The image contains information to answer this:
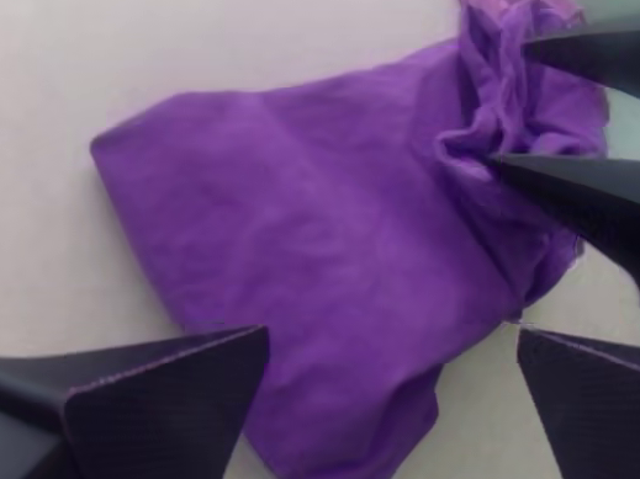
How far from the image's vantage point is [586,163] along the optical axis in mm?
123

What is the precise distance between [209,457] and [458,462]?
21.4cm

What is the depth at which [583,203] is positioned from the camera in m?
0.129

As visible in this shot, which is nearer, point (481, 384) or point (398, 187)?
point (398, 187)

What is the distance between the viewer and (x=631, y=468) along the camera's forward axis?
4.9 cm

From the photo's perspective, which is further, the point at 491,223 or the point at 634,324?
the point at 634,324

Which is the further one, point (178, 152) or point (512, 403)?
point (512, 403)

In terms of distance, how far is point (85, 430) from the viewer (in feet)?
0.158

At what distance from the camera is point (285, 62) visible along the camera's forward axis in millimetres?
220

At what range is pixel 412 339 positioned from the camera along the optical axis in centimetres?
14.2

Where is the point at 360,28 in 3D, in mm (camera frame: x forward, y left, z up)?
(260, -23, 142)

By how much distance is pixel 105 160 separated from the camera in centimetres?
14.1

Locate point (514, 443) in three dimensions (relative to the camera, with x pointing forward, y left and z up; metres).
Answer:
(0.274, -0.143, -0.160)

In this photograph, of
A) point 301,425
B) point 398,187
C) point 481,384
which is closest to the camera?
point 301,425

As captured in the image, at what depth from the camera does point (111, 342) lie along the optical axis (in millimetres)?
149

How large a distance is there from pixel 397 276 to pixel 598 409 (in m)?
0.092

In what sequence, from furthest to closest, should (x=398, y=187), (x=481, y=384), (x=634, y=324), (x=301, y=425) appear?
(x=634, y=324) > (x=481, y=384) > (x=398, y=187) > (x=301, y=425)

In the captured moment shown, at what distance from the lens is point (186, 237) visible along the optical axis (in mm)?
137

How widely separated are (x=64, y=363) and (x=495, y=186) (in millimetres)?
160

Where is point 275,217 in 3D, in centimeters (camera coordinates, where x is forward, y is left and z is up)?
(14.0, 1.5, 0.7)

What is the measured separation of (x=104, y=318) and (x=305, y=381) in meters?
0.082

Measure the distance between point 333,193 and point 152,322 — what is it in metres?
0.088

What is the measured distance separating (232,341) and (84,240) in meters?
0.096
